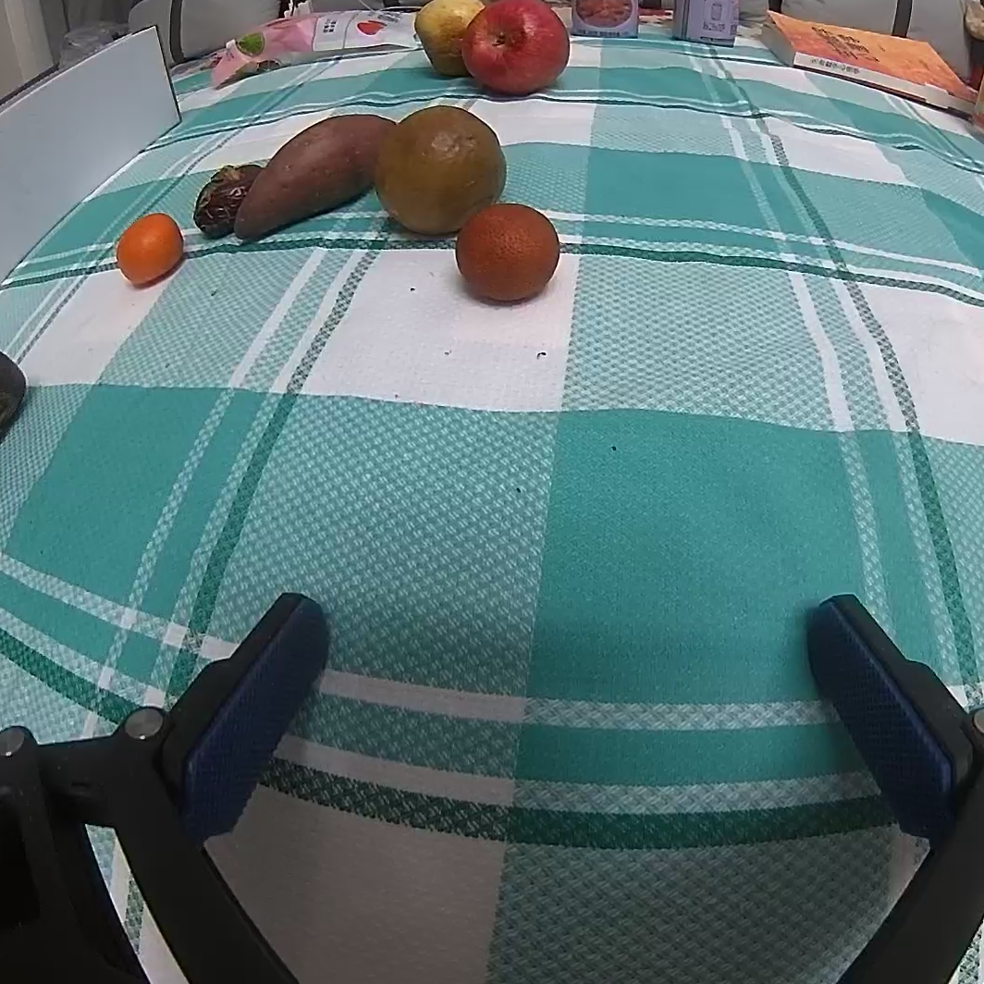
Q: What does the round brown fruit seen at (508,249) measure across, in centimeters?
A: I'd estimate 3.1 centimeters.
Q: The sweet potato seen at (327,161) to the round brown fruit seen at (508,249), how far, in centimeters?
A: Approximately 10.6 centimeters.
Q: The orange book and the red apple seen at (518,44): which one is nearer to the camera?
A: The red apple is closer to the camera.
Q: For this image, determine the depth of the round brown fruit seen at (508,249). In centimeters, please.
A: The camera is 16.0 centimeters from the round brown fruit seen at (508,249).
